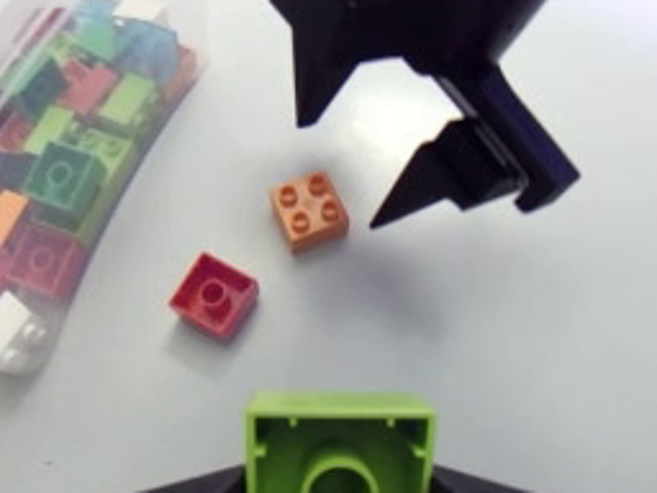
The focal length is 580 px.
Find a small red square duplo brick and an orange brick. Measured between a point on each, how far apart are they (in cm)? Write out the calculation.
Small red square duplo brick: at (214, 299), depth ≈ 28.3 cm
Orange brick: at (304, 201), depth ≈ 29.2 cm
Offset across the image ≈ 6.7 cm
Depth offset = 29.2 - 28.3 = 0.9 cm
Total distance = √(offset across the image² + depth offset²) = √(6.7² + 0.9²) = 6.8 cm
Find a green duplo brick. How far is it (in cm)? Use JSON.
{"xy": [340, 445], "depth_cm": 9.5}
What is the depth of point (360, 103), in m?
0.330
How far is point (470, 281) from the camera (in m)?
0.301
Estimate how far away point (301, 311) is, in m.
0.294
